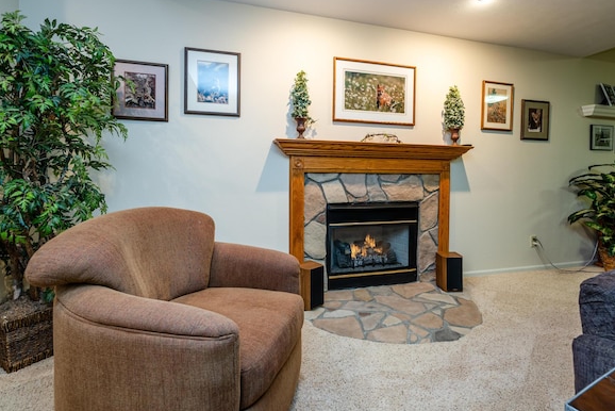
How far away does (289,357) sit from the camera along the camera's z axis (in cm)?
139

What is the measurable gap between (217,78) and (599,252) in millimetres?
4604

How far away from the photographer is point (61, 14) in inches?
89.3

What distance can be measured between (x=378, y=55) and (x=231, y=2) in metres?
1.39

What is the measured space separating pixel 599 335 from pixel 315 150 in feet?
6.81

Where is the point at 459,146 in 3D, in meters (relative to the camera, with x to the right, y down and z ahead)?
(1.44, -0.57, 3.17)

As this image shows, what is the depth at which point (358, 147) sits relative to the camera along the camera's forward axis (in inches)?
113

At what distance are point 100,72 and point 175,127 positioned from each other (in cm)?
62

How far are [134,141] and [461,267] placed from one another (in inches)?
119

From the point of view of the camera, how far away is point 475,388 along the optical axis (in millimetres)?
1695

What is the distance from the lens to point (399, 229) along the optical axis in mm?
3362

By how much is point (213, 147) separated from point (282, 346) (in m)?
1.89

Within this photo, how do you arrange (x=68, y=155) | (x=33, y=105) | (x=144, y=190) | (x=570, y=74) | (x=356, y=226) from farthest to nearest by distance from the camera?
(x=570, y=74) > (x=356, y=226) > (x=144, y=190) > (x=68, y=155) > (x=33, y=105)

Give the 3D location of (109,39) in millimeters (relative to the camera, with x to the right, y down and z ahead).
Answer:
(-1491, -1243, 2385)

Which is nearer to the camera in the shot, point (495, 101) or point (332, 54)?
point (332, 54)

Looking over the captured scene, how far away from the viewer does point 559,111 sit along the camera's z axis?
3.77 metres

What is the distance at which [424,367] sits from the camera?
1874 mm

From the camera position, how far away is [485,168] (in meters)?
3.54

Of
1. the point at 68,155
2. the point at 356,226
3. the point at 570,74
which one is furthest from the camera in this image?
the point at 570,74

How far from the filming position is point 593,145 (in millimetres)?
3955

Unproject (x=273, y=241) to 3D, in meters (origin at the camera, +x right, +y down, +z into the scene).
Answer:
(-0.30, 0.31, 2.88)
